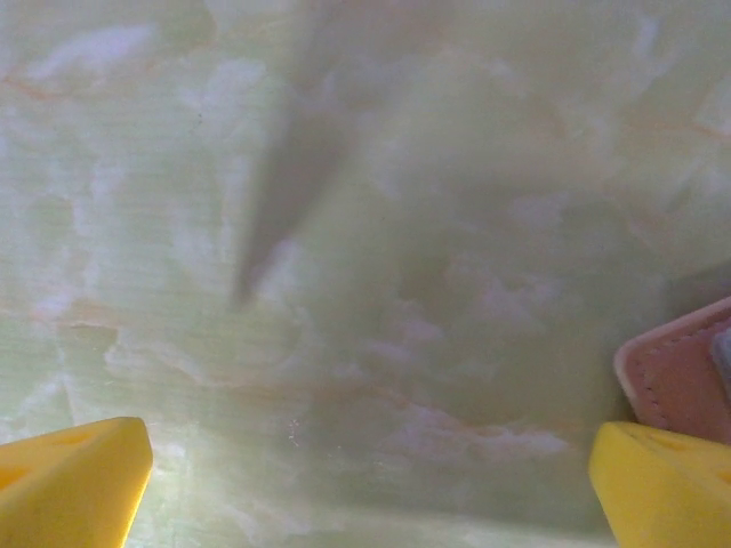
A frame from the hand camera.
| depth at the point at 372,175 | 9 cm |
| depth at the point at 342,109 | 9 cm |
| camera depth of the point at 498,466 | 10 cm |
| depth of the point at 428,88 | 9 cm |
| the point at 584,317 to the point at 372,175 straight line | 5 cm |
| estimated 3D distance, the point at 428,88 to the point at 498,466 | 8 cm |
